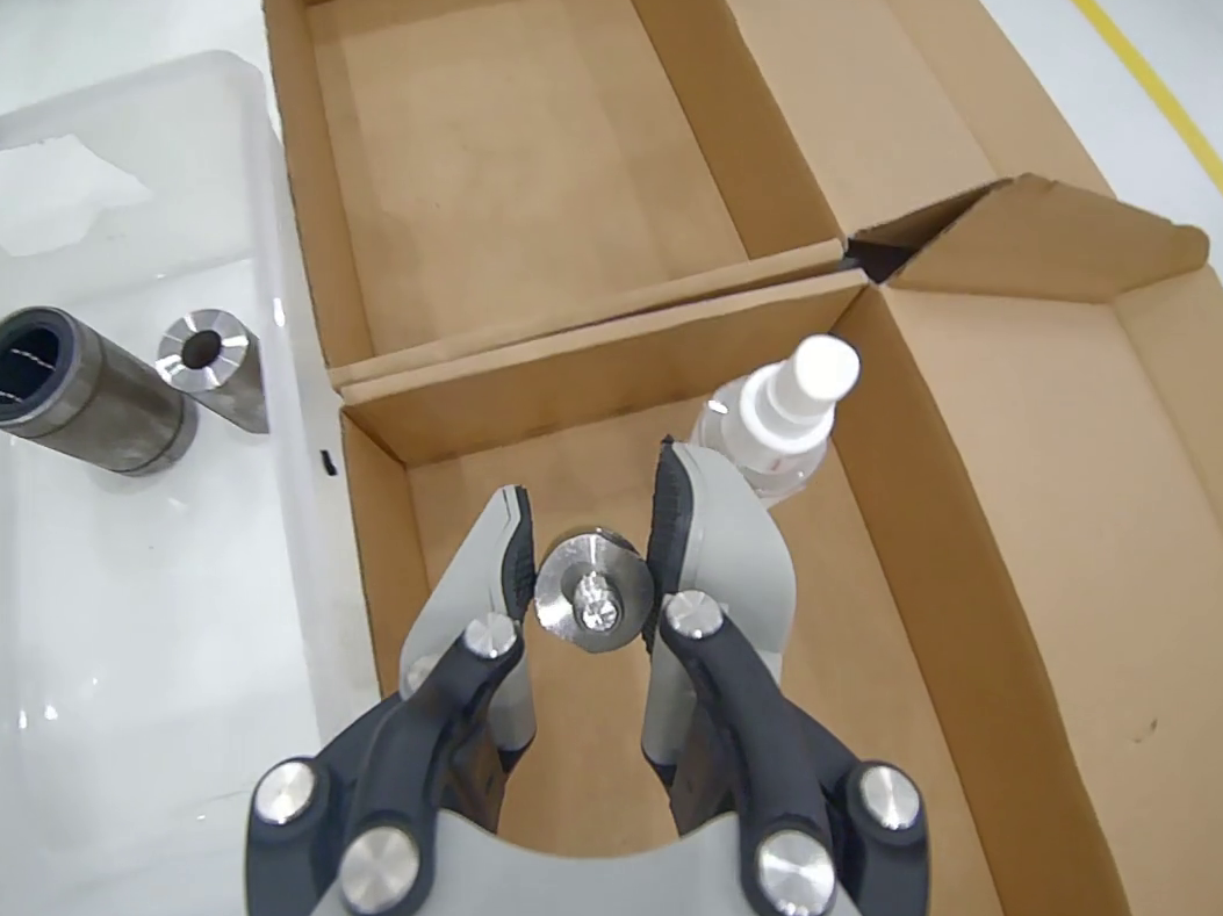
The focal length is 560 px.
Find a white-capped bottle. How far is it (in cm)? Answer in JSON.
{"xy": [788, 423], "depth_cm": 13.9}
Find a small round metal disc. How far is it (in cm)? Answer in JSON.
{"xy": [591, 594], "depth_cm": 11.2}
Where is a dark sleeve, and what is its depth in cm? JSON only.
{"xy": [81, 392], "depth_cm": 20.2}
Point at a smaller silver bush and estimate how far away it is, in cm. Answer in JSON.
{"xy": [216, 361], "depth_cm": 22.1}
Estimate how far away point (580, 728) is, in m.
0.234
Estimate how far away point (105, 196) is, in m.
0.235
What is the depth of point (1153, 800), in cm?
18.1
